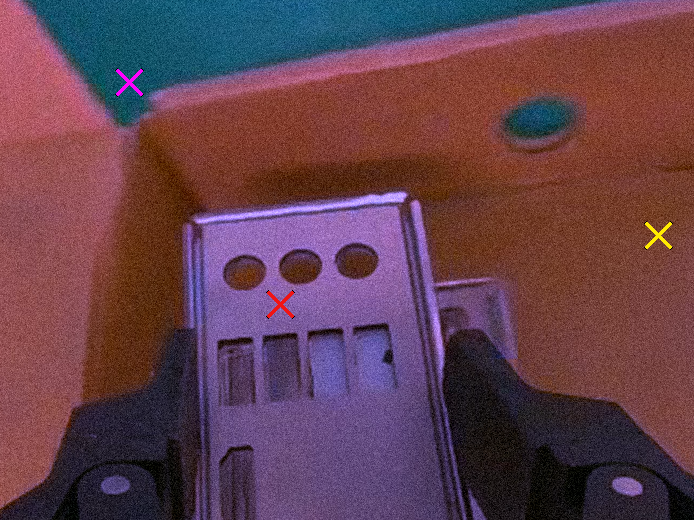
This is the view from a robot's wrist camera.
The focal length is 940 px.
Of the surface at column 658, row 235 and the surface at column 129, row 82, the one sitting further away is the surface at column 129, row 82.
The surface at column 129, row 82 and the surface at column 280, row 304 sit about 0.184 metres from each other.
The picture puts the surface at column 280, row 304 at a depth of 0.177 metres.
